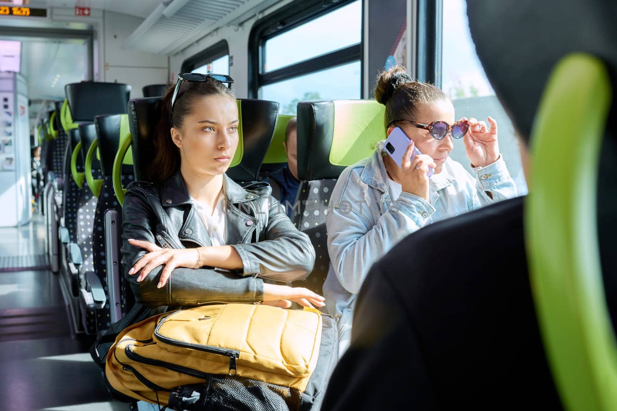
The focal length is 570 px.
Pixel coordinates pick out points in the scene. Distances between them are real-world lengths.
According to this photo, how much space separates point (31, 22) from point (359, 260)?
866 centimetres

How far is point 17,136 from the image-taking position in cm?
893

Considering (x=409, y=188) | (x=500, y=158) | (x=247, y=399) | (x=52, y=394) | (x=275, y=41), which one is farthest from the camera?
(x=275, y=41)

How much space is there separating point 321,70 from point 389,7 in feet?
6.03

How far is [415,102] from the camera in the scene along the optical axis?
67.8 inches

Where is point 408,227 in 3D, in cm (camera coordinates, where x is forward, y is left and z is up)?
(155, -27, -6)

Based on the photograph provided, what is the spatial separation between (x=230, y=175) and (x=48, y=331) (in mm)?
2306

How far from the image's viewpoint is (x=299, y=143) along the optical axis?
215cm

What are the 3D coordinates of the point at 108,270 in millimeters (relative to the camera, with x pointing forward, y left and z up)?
(2164, 755, -248)

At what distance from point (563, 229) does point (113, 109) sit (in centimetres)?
474

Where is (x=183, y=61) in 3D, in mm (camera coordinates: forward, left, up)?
(9258, 2024, 2327)

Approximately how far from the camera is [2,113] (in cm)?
888

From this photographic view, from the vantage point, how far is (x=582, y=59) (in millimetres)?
264

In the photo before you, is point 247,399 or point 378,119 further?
point 378,119

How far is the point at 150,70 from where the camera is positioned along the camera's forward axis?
969 cm

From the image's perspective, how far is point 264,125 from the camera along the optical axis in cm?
221

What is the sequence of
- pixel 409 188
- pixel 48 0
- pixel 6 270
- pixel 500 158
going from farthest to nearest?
1. pixel 48 0
2. pixel 6 270
3. pixel 500 158
4. pixel 409 188

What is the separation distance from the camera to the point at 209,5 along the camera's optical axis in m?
6.50

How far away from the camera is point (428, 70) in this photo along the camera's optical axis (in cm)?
328

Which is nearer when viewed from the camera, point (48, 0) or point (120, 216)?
point (120, 216)

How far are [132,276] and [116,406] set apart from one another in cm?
122

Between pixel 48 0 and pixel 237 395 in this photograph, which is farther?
pixel 48 0

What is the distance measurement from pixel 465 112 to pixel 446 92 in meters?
0.25
